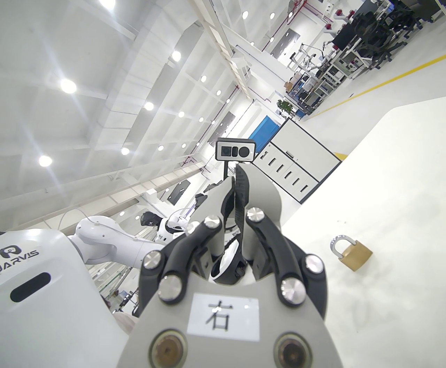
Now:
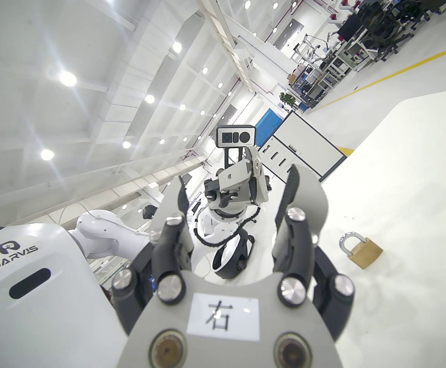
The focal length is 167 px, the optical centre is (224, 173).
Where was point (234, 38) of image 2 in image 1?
[232, 48]
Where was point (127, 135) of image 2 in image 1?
[125, 142]
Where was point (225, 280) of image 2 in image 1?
[225, 285]
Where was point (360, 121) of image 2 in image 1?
[356, 128]
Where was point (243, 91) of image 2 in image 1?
[241, 98]
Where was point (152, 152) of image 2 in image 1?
[151, 158]
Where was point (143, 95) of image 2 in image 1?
[143, 102]
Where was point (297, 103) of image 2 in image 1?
[294, 110]
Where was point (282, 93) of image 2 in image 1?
[279, 100]
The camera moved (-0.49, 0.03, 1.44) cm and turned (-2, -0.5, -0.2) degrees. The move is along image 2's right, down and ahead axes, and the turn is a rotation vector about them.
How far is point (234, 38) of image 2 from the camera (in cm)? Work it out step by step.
In image 1: (232, 48)
Lens distortion: small
Without the rotation = (232, 48) rotated by (2, 0.5, 0.2) degrees = (234, 39)
Shift in y = 39 - 38 = 1 px, too small to triangulate
Depth ≈ 521.2 cm
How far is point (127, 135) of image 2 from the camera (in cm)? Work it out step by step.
In image 1: (125, 142)
Lens distortion: small
Without the rotation = (125, 142) rotated by (2, 0.5, 0.2) degrees = (126, 136)
Shift in x = 126 - 127 = -1 px, too small to triangulate
Depth ≈ 472.7 cm
